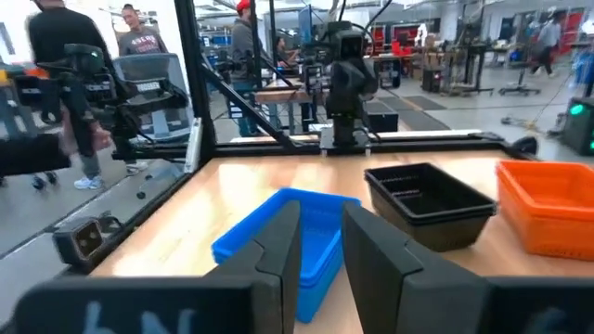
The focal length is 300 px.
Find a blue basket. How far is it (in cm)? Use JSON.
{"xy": [318, 230], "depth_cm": 42.0}
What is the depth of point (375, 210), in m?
0.489
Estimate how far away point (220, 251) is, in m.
0.306
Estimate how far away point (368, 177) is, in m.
0.468
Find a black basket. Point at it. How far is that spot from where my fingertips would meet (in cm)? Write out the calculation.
Where the fingertips would meet: at (326, 218), depth ≈ 10.9 cm
Black basket: at (429, 200), depth ≈ 48.2 cm
Forward = object depth - fingertip depth = 48.2 - 10.9 = 37.3 cm
Right of the fingertips ≈ 20.1 cm
Down from the fingertips ≈ 3.6 cm
Straight-line distance = sqrt(forward^2 + right^2 + down^2) = sqrt(37.3^2 + 20.1^2 + 3.6^2) = 42.5 cm
